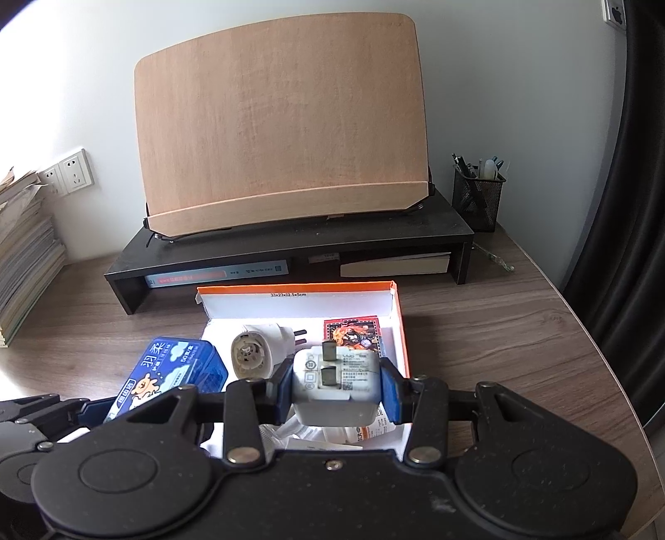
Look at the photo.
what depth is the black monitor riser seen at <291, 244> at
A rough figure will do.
348 mm
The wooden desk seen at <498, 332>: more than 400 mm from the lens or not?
no
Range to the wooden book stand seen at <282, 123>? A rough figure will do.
338 mm
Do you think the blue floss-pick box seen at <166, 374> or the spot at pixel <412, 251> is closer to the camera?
the blue floss-pick box seen at <166, 374>
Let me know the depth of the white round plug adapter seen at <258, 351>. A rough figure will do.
271 mm
